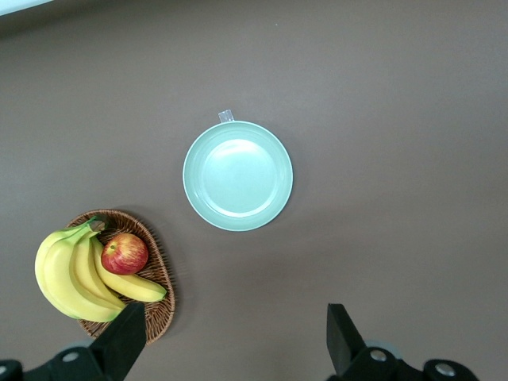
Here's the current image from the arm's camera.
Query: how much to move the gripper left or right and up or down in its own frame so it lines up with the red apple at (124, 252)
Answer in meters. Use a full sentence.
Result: In gripper coordinates, pointing the fingers straight at the red apple at (124, 252) calls for a shift of 0.22 m left and 0.07 m down.
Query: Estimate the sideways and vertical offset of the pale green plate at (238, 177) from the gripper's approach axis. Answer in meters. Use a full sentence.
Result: The sideways and vertical offset from the gripper's axis to the pale green plate at (238, 177) is 0.02 m left and 0.06 m up.
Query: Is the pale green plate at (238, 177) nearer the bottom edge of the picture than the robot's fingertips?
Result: No.
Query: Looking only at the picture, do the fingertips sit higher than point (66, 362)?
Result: Yes.
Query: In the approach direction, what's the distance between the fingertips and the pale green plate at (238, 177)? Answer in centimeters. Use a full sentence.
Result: Along the tool axis, the pale green plate at (238, 177) sits beyond the tool tip by 41 cm.
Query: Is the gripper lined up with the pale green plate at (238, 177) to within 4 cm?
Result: No
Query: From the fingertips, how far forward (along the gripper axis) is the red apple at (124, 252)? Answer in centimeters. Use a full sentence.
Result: Projected onto the approach axis, the distance from the fingertips to the red apple at (124, 252) comes to 36 cm.
